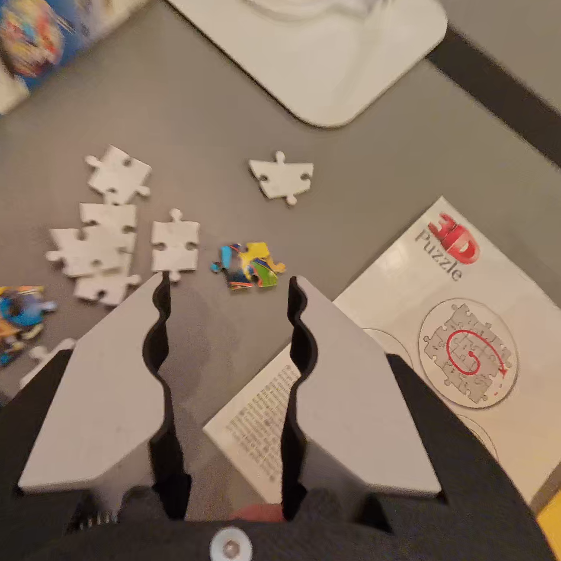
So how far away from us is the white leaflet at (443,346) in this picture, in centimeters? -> approximately 21.6 cm
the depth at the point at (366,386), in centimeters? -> approximately 8.4 cm
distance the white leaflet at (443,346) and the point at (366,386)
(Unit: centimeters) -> approximately 15.2 cm
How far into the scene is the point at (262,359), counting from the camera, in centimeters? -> approximately 18.4 cm
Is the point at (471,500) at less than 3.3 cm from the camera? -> no
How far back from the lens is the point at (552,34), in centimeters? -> approximately 34.3 cm
